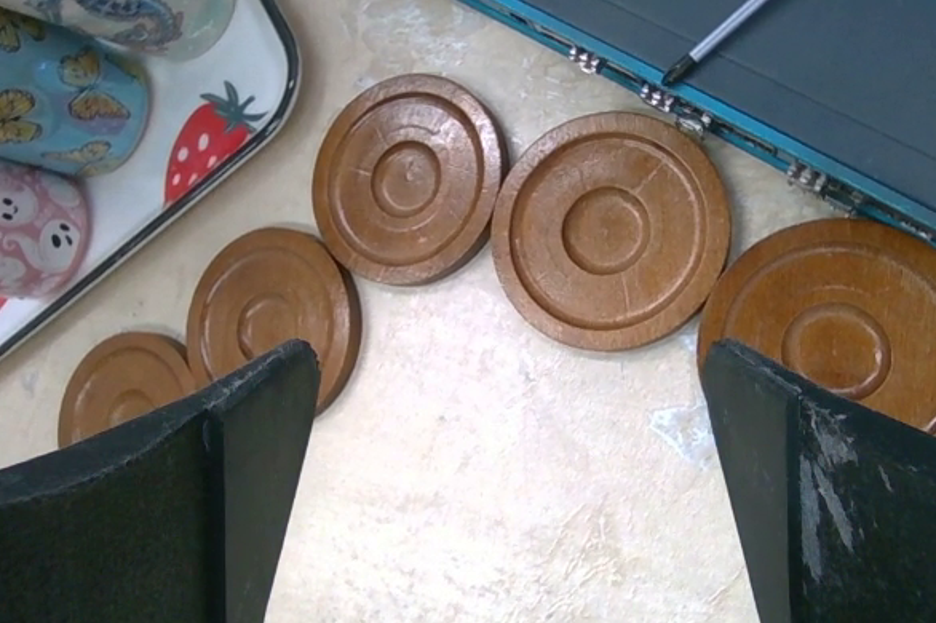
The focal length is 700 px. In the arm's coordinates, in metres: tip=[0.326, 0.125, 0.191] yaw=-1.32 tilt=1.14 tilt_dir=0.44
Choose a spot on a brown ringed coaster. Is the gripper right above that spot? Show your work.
Brown ringed coaster: at (610, 227)
Spot straight below the gripper: (660, 390)
Offset right in the image: about -0.018 m
Offset up in the image: about 0.074 m
Image right, in the arm's axes = (cos(yaw), sin(yaw)) = (cos(-1.32), sin(-1.32)) = (0.248, -0.969)
Image up, in the arm's axes = (-sin(yaw), cos(yaw)) = (0.969, 0.248)
Move = offset right * image right + offset up * image up = -0.018 * (0.248, -0.969) + 0.074 * (0.969, 0.248) = (0.067, 0.036) m
Goal = tip + move = (0.326, 0.125) + (0.067, 0.036) = (0.393, 0.161) m
Distance to move = sqrt(0.067^2 + 0.036^2) = 0.076 m
Lined up (within 0.02 m)? 0.076 >= 0.02, so no
